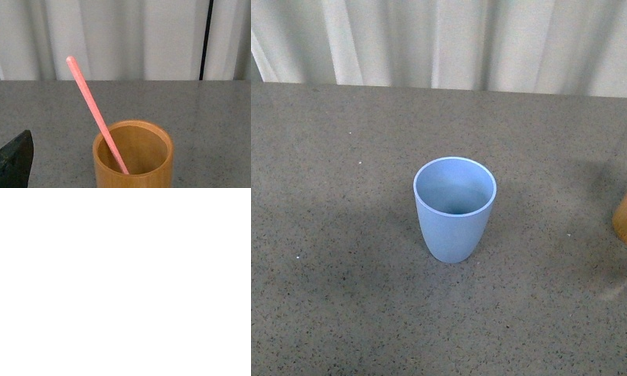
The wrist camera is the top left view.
Please report the distance between the lens and the chopstick at column 97, row 120. I need it in cm. Leave out the unit. 32.2
From where this photo was taken, how far away is the spot at pixel column 56, row 53 in cm? Leave out the unit. 65.5
How far away from the viewer does the spot at pixel column 230, row 131 sit in cm? Leave out the unit. 52.6
What is the range offset of the spot at pixel column 151, row 168 behind the spot at pixel column 17, row 172 in cm? Leave out the unit. 28.2
How far is the spot at pixel column 15, row 118 from me, looking through this camera in cm? Leave out the unit. 56.6
So is the spot at pixel column 125, row 14 further from the camera than 200 cm, would you say? No
The spot at pixel column 80, row 29 — depth in cm? Leave out the unit. 59.7
